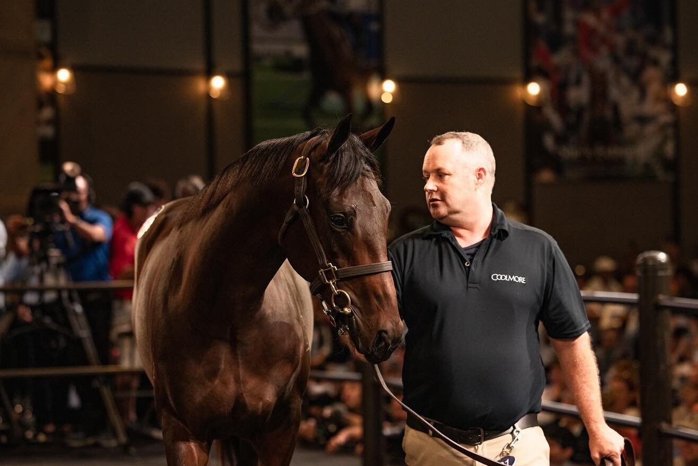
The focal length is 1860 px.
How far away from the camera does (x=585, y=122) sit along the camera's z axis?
26.1 meters

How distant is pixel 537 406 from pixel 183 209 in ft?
8.18

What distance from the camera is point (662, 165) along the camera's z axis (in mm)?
26808

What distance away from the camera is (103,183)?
71.3ft

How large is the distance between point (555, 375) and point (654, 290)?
562cm

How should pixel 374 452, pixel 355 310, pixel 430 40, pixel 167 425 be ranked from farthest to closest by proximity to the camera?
1. pixel 430 40
2. pixel 374 452
3. pixel 167 425
4. pixel 355 310

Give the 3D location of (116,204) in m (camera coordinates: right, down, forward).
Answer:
(-2.74, -0.33, 21.85)

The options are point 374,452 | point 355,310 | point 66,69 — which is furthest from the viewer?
point 66,69

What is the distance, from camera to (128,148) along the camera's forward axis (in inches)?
876

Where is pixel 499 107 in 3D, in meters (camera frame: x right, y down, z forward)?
(2.08, -1.73, 25.63)

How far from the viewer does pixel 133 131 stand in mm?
22351

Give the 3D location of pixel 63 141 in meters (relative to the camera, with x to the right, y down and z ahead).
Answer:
(-3.26, -1.04, 21.17)

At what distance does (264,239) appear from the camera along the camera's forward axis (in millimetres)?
5042

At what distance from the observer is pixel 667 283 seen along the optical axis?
7182 millimetres

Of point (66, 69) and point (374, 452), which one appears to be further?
point (66, 69)

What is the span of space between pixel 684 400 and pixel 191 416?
16.9ft

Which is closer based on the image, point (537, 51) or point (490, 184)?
point (490, 184)

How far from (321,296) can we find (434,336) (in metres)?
0.42

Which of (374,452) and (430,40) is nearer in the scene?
(374,452)

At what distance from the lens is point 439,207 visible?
15.4 feet

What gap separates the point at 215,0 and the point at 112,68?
1806mm

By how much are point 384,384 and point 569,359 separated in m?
0.61

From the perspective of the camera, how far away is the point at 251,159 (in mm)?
5113
